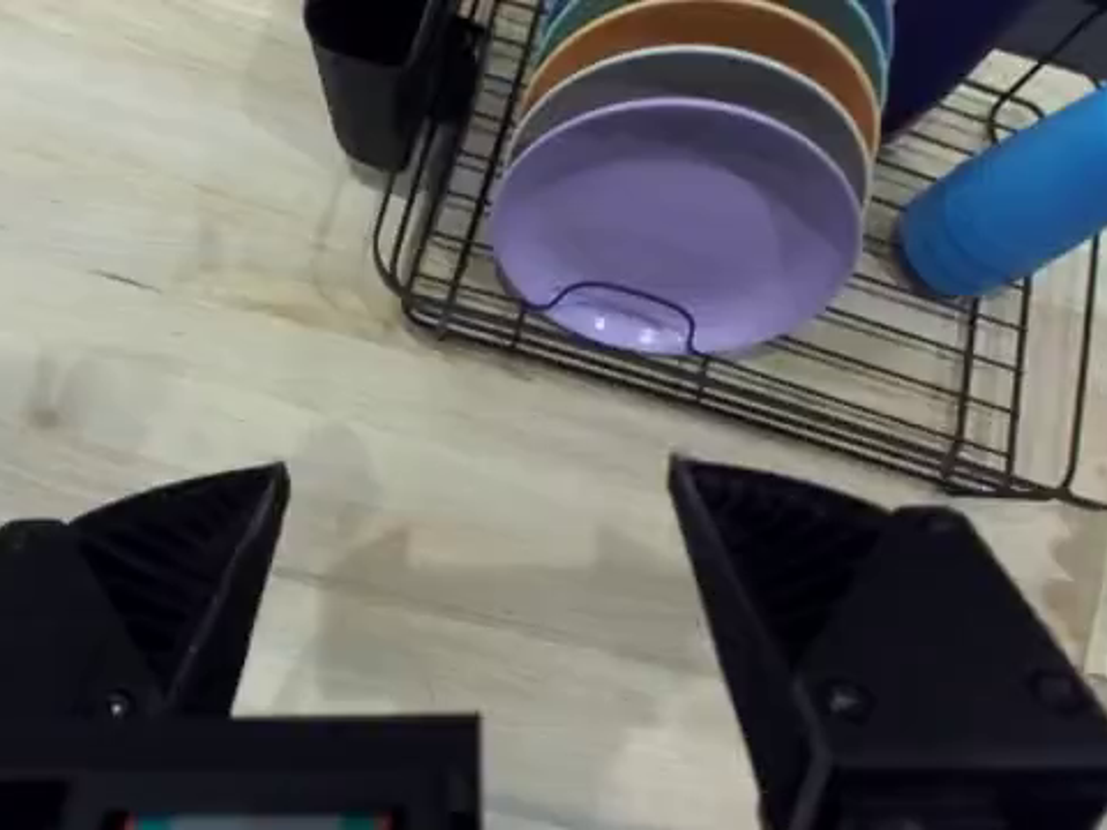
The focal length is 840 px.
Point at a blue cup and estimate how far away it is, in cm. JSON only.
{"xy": [1043, 187], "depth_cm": 42.1}
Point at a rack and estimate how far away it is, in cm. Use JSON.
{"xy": [759, 367], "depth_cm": 50.4}
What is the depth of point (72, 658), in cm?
12.8
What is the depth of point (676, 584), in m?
0.465
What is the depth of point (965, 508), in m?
0.498
